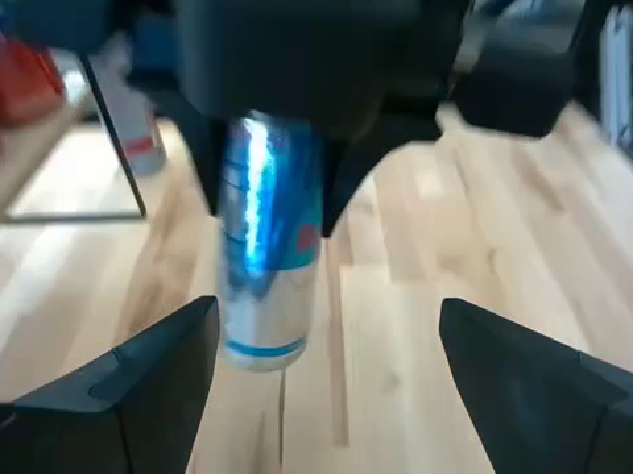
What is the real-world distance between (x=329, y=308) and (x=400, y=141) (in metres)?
0.21

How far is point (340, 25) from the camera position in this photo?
8.4cm

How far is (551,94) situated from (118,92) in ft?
1.29

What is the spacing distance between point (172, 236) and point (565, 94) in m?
0.36

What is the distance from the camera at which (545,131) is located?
0.15 m

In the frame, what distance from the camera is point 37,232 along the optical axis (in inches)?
16.93

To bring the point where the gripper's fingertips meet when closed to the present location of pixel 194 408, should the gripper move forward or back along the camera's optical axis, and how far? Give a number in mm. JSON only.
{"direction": "back", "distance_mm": 24}

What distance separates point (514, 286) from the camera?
0.36 m

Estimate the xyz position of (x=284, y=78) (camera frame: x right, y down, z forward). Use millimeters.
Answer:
(-7, -33, 90)

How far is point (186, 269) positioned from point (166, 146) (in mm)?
220

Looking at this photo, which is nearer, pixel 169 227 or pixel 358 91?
pixel 358 91

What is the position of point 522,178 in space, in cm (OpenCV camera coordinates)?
(22.0, -6.3, 47.0)

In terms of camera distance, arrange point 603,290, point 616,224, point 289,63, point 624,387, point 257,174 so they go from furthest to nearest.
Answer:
point 616,224 > point 603,290 > point 257,174 > point 289,63 > point 624,387

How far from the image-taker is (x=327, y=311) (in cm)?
35.1

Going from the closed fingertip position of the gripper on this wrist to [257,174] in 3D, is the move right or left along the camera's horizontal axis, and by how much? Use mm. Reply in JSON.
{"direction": "left", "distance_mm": 28}

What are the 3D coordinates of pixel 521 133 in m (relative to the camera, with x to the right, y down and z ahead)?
(0.070, -0.035, 0.150)

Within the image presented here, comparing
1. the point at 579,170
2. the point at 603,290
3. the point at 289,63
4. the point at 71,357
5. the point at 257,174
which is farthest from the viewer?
the point at 579,170

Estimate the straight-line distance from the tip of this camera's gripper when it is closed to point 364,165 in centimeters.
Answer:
8.6

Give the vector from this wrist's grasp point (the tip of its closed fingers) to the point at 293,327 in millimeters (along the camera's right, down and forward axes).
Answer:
(-16, 26, 108)

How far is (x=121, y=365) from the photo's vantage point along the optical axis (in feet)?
0.22

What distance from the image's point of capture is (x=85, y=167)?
51.3 cm

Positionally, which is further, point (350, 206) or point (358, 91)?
point (350, 206)

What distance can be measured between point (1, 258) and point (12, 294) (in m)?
0.06

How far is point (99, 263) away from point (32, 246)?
3.37 inches

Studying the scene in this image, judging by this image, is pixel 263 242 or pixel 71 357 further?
pixel 71 357

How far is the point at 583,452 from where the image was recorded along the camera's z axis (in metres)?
0.06

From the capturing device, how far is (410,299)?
0.36 metres
